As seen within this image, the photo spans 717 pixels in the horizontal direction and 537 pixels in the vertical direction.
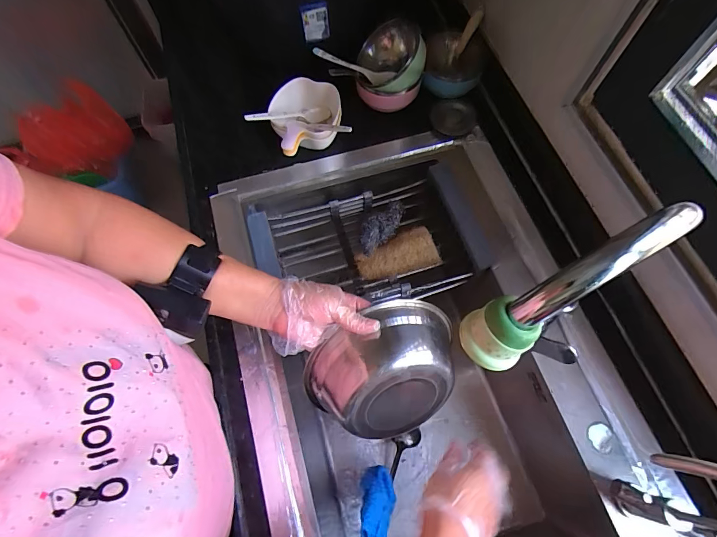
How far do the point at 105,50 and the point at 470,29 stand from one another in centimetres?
140.9

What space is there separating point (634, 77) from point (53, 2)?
1.78 metres

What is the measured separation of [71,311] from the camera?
0.23 m

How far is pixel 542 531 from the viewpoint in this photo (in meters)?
0.59

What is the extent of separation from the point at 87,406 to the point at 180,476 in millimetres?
72

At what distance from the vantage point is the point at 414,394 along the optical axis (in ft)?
1.47

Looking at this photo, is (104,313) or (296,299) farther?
(296,299)

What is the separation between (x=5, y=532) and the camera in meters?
0.16

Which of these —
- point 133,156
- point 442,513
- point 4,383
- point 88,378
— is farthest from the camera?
point 133,156

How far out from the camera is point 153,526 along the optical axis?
8.24 inches

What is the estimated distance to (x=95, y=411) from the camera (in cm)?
22.0

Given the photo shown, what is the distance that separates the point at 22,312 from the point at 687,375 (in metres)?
0.70

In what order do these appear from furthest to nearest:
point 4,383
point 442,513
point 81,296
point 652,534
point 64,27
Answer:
point 64,27 > point 652,534 > point 442,513 > point 81,296 > point 4,383

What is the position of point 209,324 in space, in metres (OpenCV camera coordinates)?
(-0.223, 0.084, 0.559)

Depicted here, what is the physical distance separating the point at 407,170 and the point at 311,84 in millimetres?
229

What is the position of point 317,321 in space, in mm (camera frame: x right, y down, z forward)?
(-45, 58, 413)

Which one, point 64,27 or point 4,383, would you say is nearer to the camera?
point 4,383

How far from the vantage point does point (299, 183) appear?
67.6 centimetres

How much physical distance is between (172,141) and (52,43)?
0.50 metres

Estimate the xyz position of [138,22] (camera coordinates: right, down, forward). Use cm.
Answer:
(-77.5, -86.8, 132.1)

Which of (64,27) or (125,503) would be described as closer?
(125,503)

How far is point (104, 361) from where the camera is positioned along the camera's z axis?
9.08 inches

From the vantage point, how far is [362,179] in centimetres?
68.0
